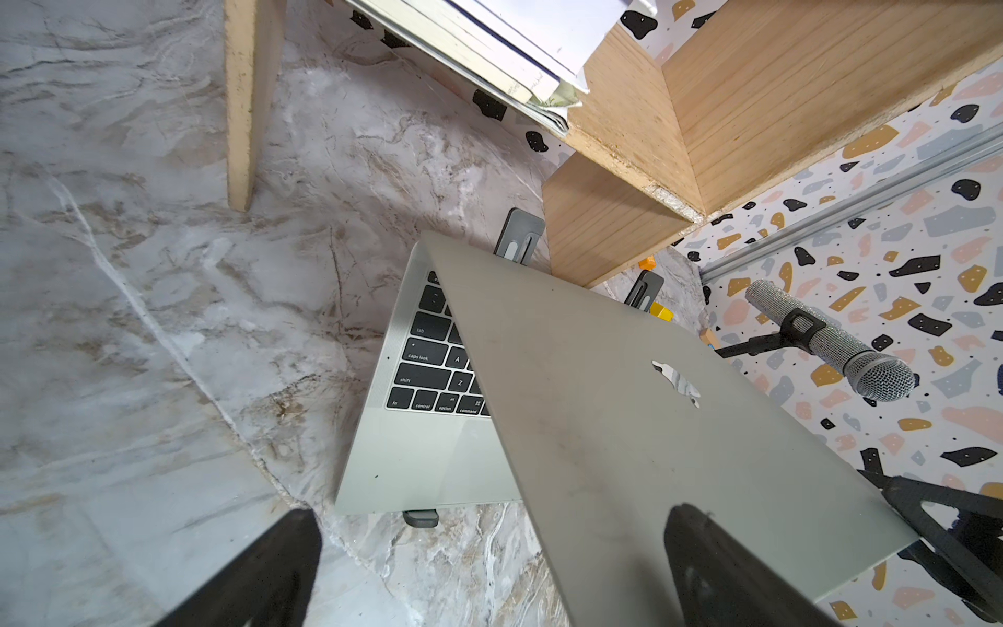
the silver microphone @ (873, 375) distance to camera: 39 centimeters.
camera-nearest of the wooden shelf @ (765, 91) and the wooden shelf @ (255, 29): The wooden shelf @ (255, 29).
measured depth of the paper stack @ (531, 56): 18 centimeters.
